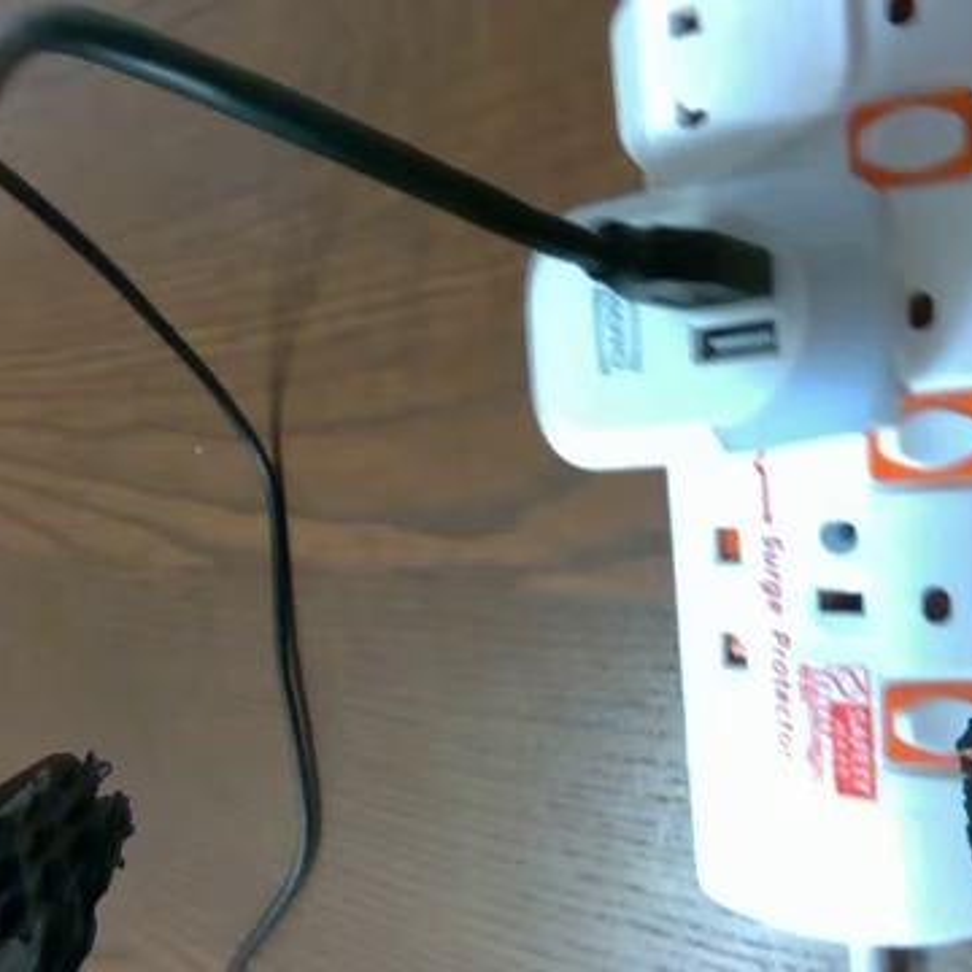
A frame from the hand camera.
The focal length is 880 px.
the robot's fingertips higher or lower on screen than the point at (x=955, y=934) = higher
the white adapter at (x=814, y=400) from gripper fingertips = 0.082 m
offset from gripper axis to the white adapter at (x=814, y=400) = right by 0.049 m and up by 0.025 m
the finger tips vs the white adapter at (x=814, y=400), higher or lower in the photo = lower
